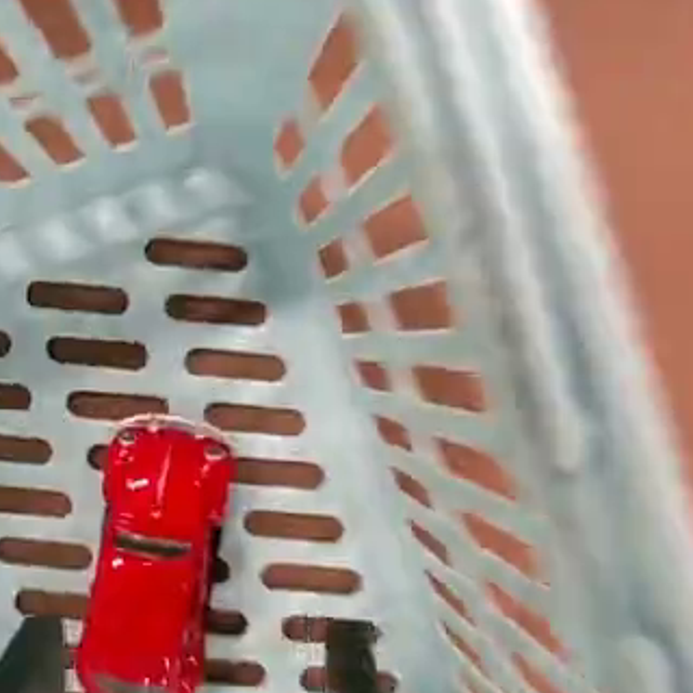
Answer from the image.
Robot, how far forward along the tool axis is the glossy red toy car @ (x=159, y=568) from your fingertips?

12 cm.

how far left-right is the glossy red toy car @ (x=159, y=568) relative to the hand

Left by 2 cm.

